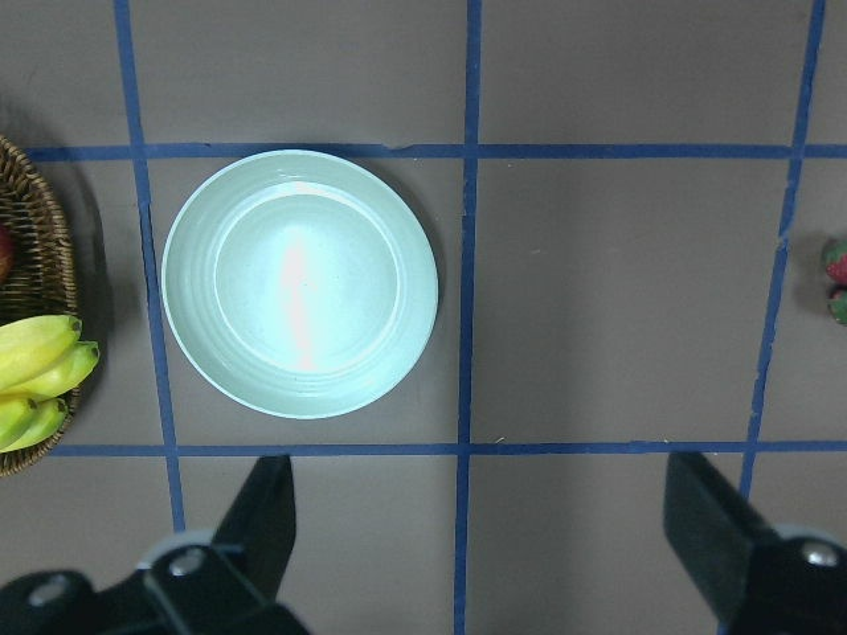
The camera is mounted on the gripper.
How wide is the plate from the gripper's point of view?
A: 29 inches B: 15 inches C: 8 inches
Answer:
C: 8 inches
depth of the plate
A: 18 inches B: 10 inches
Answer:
A: 18 inches
